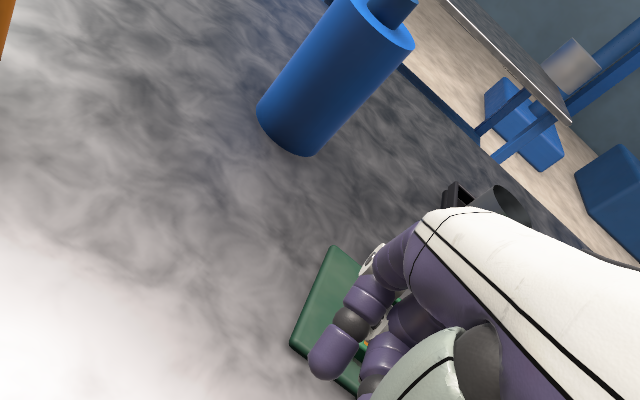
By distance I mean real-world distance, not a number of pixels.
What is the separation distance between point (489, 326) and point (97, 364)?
0.931ft

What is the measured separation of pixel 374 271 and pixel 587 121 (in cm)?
823.6

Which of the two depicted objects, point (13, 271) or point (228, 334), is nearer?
point (13, 271)

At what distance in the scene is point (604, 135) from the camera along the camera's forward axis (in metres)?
7.195

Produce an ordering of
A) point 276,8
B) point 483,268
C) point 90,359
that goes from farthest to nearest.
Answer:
1. point 276,8
2. point 90,359
3. point 483,268

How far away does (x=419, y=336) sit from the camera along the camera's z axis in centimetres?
15.2

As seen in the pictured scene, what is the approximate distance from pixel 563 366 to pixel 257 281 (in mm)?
365

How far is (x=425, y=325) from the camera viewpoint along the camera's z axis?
0.149 metres

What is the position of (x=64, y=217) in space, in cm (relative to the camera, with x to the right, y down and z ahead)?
(-18.8, 1.3, 33.6)

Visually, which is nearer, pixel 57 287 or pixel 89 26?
pixel 57 287

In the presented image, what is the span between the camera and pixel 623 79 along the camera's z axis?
6.713 metres

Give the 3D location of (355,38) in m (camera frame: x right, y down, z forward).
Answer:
(0.036, -0.164, 0.463)

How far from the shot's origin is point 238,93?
1.868 ft

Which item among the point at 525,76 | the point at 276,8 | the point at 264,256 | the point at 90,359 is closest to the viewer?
the point at 90,359

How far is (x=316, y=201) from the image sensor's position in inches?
21.11

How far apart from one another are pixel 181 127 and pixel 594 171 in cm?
560.9

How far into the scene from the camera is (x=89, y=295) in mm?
314

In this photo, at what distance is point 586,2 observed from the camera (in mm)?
6343

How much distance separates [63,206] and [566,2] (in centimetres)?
760.2

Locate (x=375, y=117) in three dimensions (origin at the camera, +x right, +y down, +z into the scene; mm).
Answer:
(95, -141, 780)

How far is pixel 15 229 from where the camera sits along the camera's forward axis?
1.015ft

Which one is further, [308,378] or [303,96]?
[303,96]

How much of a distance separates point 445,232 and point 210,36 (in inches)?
22.57
